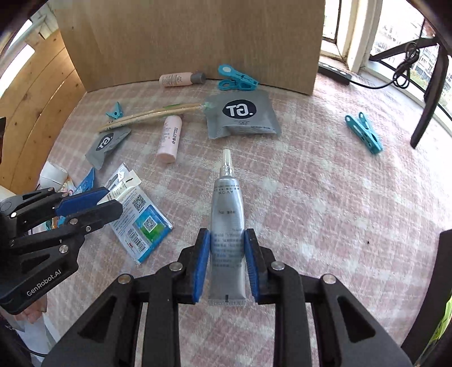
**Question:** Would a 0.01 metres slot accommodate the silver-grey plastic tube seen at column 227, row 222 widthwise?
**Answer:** No.

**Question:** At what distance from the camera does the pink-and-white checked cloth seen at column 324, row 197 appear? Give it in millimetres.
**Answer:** 135 millimetres.

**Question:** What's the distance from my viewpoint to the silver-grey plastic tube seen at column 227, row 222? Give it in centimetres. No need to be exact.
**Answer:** 12 centimetres.

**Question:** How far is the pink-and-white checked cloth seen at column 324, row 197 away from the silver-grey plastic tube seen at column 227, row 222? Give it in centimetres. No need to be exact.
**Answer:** 9 centimetres.

